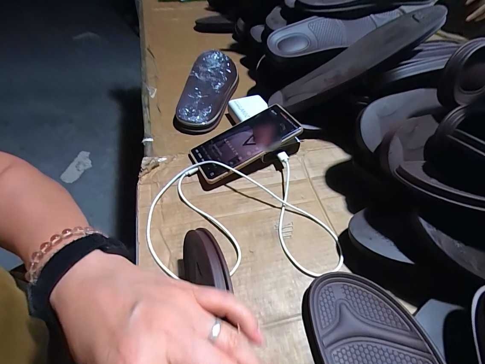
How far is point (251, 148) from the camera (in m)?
0.40
